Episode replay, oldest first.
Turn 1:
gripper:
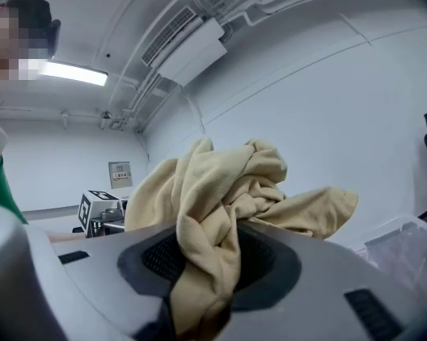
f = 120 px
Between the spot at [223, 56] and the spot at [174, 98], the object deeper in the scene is the spot at [174, 98].
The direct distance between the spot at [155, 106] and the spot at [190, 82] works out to 96 cm.
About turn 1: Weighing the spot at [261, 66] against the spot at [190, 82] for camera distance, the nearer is the spot at [261, 66].
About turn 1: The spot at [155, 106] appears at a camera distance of 224 cm.
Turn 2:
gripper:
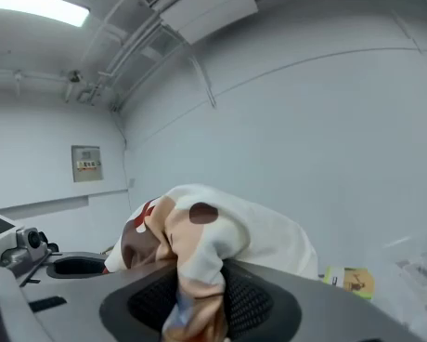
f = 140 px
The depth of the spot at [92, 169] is 169 cm.
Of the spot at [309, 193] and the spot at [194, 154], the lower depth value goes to the spot at [309, 193].
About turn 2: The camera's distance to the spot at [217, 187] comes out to 144 cm.
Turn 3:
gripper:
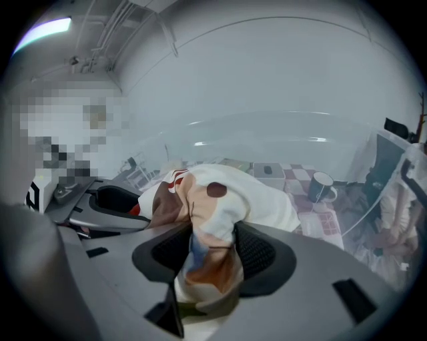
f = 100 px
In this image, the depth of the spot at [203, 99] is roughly 56 cm.
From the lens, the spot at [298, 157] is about 48 cm away.
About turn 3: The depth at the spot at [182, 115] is 66 cm.
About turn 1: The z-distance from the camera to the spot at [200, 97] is 172 cm.
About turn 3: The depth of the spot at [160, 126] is 77 cm.
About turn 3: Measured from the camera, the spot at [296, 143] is 46 cm away.
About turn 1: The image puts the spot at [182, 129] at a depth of 198 cm.
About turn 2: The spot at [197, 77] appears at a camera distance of 157 cm.
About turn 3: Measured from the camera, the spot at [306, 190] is 32 cm away.
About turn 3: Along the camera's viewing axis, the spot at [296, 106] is 39 cm out.
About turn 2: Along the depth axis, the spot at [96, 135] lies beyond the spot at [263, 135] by 59 cm.
